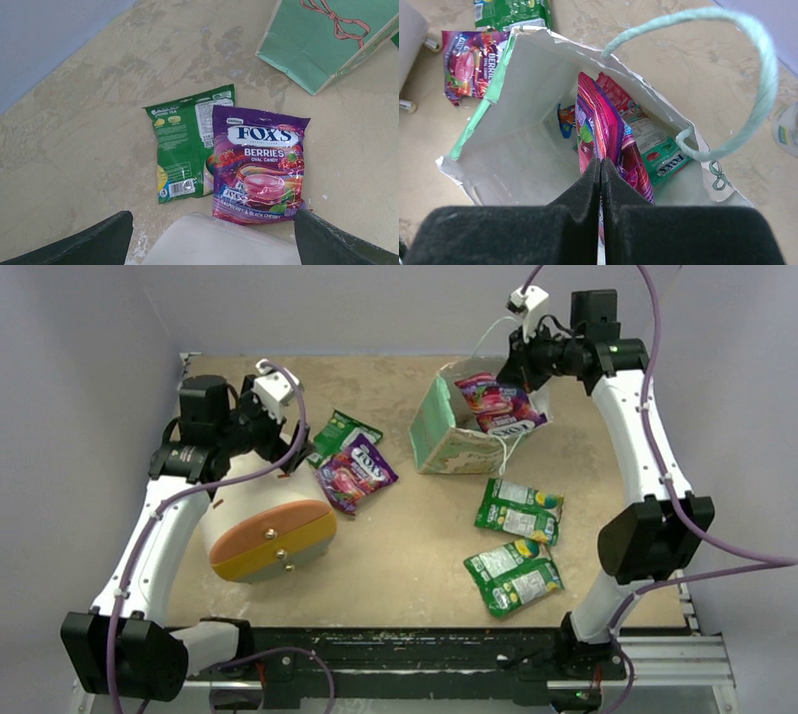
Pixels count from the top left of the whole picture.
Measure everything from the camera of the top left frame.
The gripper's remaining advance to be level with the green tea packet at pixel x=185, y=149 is 0.200m.
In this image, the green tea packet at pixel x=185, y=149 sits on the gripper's left.
